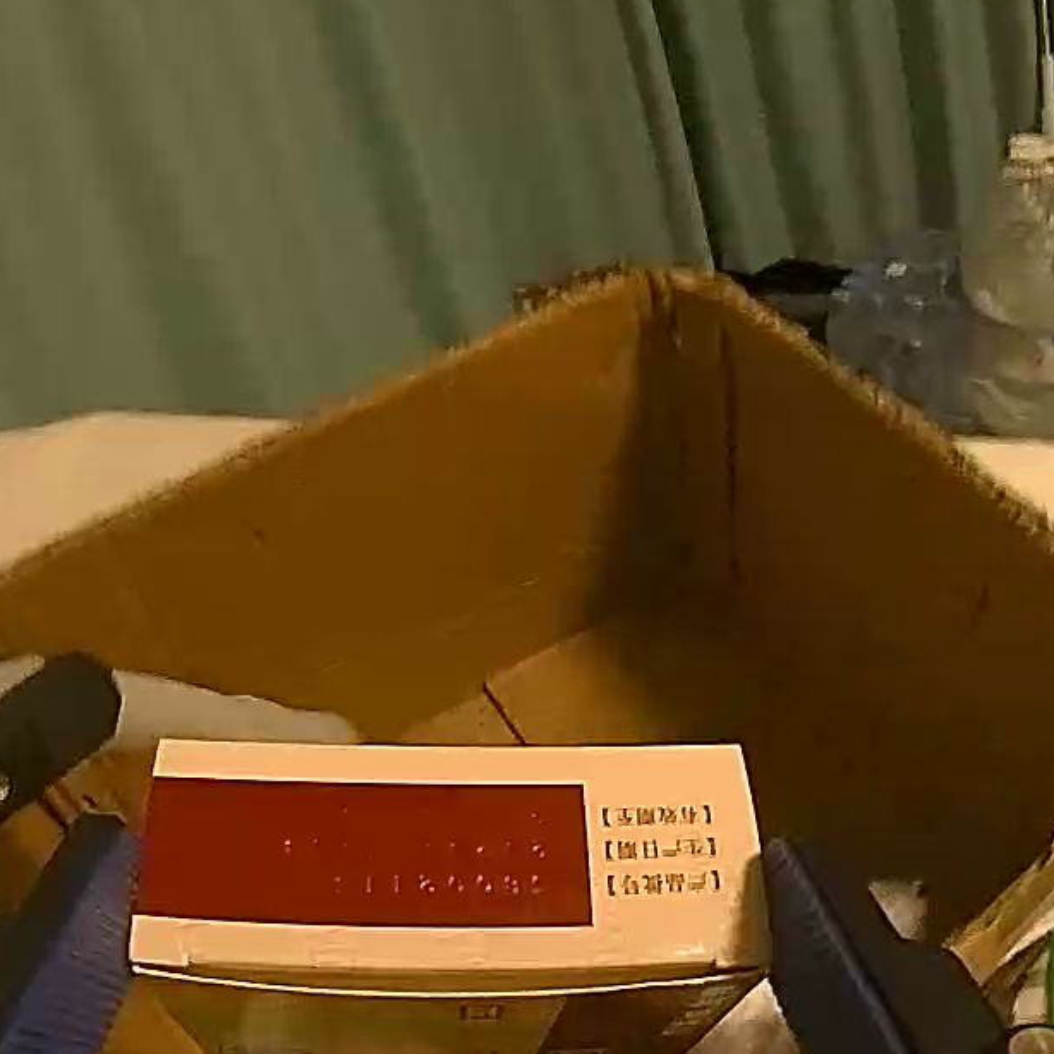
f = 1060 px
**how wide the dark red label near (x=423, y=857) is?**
15 mm

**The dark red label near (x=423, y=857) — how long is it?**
48 mm

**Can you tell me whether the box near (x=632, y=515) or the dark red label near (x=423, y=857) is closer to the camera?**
The dark red label

